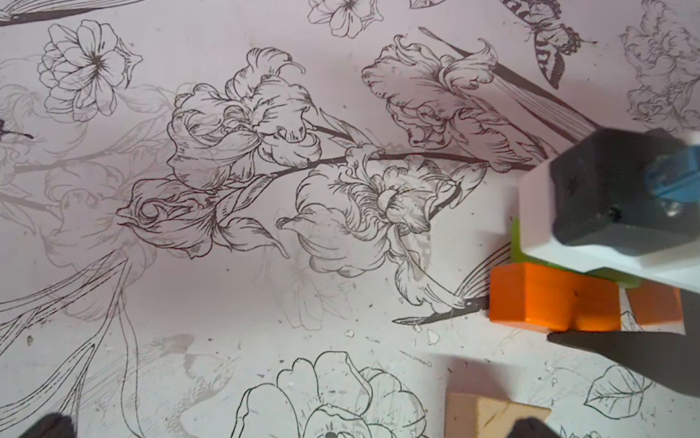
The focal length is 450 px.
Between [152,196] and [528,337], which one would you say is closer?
[152,196]

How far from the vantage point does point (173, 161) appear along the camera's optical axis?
0.239 m

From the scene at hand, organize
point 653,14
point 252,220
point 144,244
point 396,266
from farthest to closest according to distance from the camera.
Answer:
point 653,14 > point 396,266 > point 252,220 > point 144,244

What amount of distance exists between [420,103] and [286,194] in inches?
4.49

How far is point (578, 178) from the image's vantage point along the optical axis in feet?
0.548

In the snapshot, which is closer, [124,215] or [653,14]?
[124,215]

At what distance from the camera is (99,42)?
0.803 ft

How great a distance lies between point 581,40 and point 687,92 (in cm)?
9.6

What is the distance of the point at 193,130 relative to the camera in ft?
0.815

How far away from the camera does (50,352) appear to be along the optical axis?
7.70 inches

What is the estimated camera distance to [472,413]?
228mm

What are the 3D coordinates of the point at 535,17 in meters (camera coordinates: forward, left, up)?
(0.364, -0.143, 0.150)

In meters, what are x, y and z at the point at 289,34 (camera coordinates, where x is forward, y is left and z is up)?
(0.288, 0.042, 0.115)

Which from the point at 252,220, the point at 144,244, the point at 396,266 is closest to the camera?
the point at 144,244

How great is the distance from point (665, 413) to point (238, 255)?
0.263 metres

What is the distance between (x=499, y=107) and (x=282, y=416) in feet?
0.777

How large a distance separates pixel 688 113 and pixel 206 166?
374 millimetres

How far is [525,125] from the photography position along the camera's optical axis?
327mm

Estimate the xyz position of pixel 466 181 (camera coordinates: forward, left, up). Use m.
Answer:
(0.298, -0.073, 0.023)

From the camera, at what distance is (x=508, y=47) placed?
346 millimetres

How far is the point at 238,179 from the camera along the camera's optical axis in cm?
24.9

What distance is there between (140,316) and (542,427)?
0.602ft

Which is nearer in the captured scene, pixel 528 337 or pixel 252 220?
pixel 252 220
